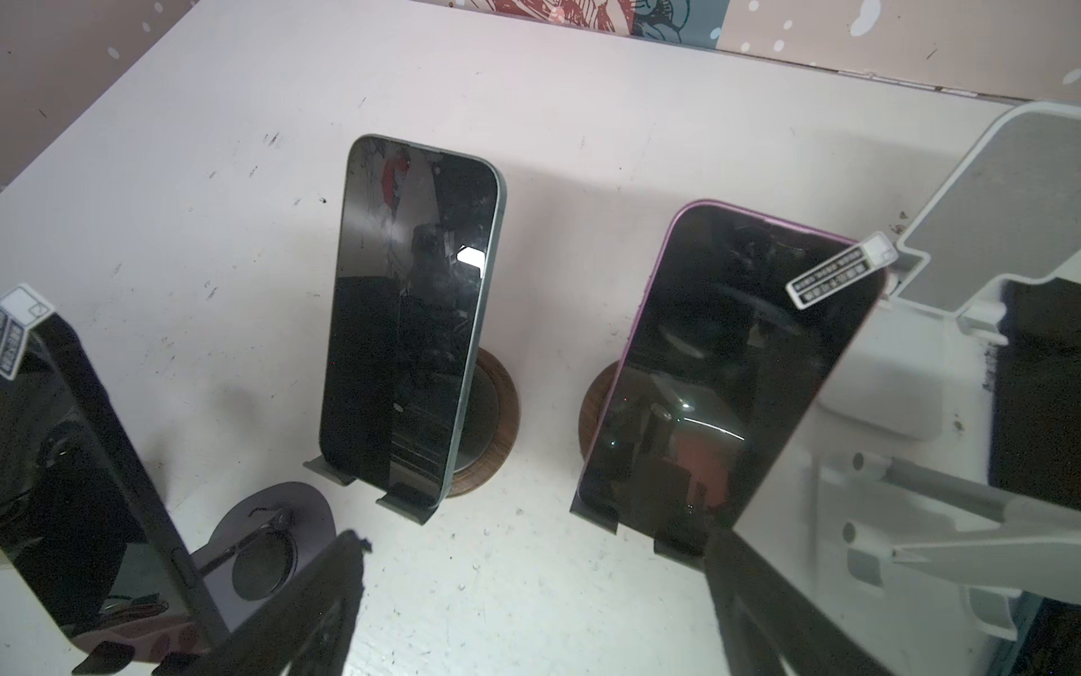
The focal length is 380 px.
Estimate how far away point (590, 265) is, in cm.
28.1
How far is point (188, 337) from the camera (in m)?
0.29
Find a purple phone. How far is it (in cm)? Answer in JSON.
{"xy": [729, 357], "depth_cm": 14.5}
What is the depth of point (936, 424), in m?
0.22
